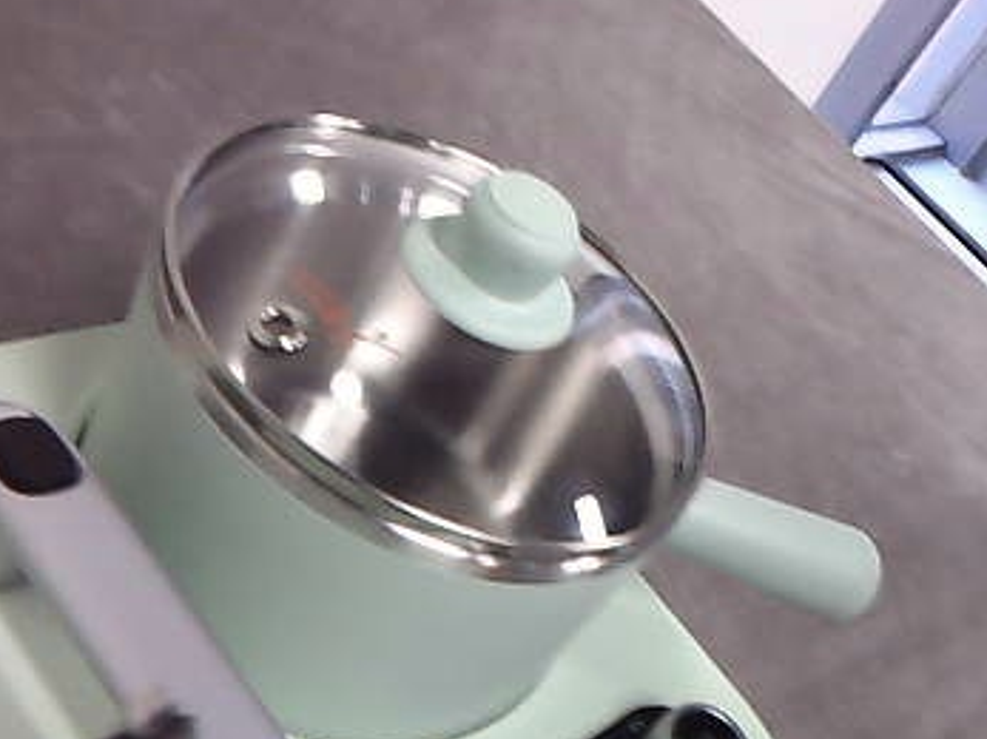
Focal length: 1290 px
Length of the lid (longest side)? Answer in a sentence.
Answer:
That's around 0.149 meters.
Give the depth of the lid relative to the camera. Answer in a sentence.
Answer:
The lid sits about 0.328 meters away.
